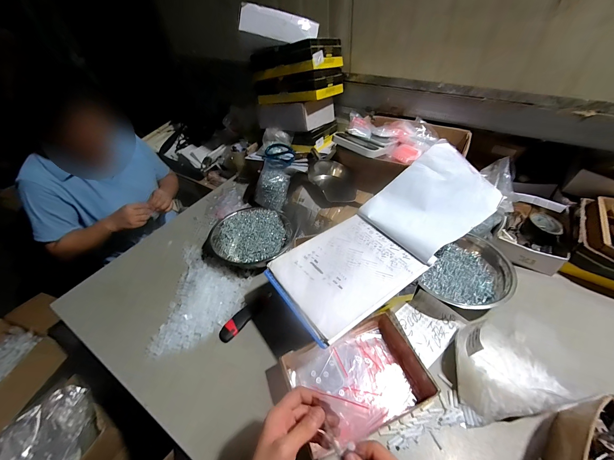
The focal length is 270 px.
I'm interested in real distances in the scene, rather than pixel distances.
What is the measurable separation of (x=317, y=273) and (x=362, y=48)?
0.712 meters

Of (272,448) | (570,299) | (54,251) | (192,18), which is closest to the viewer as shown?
(272,448)

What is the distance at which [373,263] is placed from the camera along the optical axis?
1.854 feet

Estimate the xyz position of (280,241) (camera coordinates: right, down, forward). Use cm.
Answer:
(-8.2, 3.5, 81.5)

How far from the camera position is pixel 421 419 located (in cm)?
49.4

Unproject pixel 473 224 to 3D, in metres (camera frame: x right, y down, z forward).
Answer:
(0.362, -0.012, 0.578)

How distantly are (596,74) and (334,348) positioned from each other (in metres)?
0.835

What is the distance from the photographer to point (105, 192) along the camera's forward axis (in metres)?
0.918

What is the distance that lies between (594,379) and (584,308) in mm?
204

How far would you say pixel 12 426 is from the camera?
0.680 meters

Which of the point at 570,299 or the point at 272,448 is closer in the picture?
the point at 272,448

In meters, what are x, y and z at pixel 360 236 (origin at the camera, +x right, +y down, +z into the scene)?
(0.124, 0.015, 0.621)

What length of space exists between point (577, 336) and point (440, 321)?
284 mm

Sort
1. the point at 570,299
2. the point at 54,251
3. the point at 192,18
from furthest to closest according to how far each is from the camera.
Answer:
the point at 192,18 > the point at 54,251 > the point at 570,299

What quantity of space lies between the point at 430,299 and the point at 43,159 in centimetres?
112.5

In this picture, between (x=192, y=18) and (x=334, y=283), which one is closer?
(x=334, y=283)

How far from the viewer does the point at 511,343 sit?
0.537m

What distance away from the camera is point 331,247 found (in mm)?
608

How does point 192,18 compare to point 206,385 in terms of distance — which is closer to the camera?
point 206,385

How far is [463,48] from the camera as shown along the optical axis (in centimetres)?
68.9

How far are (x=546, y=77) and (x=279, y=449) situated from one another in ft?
3.055

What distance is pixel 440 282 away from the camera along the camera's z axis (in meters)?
0.678

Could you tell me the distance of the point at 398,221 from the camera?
624mm
